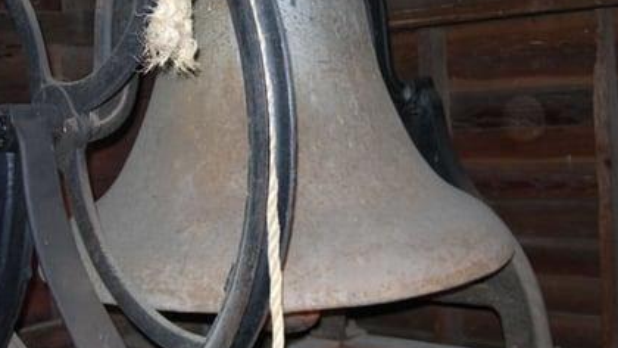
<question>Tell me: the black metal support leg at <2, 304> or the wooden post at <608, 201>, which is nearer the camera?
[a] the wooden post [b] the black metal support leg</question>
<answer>[b] the black metal support leg</answer>
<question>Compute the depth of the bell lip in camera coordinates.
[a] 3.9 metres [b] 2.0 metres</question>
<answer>[b] 2.0 metres</answer>
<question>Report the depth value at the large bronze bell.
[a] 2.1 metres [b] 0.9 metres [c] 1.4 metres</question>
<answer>[a] 2.1 metres</answer>
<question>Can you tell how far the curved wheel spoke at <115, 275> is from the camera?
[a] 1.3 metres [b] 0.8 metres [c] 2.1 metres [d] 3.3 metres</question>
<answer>[c] 2.1 metres</answer>
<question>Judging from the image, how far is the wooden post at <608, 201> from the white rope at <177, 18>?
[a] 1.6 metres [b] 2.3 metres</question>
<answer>[b] 2.3 metres</answer>
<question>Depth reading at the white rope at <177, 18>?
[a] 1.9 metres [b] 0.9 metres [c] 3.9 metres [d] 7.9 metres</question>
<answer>[a] 1.9 metres</answer>
